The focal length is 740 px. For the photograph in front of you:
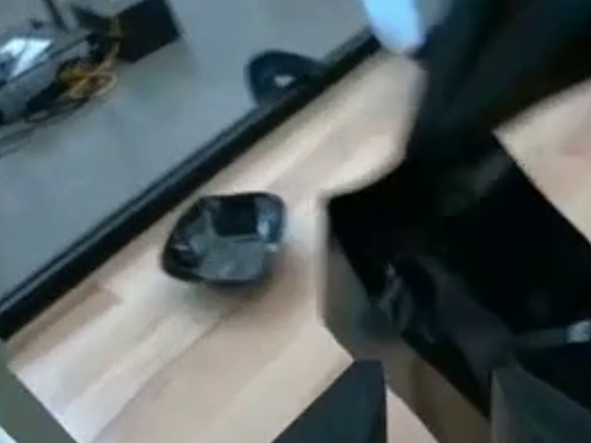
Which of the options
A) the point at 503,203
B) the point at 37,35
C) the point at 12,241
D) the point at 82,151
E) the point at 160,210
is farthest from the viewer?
the point at 37,35

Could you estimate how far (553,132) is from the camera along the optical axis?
0.509 m

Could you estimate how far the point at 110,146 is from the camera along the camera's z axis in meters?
2.858

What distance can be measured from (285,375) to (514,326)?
0.746ft

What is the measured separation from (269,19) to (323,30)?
15.07 inches

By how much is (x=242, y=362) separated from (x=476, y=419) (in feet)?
0.840

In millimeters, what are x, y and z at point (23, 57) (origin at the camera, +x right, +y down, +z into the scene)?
(-1177, -711, 3419)

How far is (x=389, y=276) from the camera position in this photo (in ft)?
0.613

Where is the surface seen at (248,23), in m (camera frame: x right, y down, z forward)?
(-0.200, -0.894, 3.448)

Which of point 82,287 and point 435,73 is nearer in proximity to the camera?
point 435,73

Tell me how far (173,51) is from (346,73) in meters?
2.912

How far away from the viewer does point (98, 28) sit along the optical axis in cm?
346.1

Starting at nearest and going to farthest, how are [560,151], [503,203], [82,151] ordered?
[503,203] < [560,151] < [82,151]

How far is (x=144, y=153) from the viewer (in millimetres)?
2741

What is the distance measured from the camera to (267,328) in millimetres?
438

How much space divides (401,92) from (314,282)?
0.762ft

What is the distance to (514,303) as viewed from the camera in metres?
0.195

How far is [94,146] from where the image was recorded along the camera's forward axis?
9.562ft

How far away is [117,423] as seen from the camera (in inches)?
16.23

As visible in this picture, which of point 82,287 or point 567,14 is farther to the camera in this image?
point 82,287

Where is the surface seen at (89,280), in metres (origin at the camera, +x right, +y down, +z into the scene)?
(-0.143, 0.043, 0.536)

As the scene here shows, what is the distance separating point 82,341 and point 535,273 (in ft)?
1.149

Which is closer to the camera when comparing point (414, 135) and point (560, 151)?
point (414, 135)
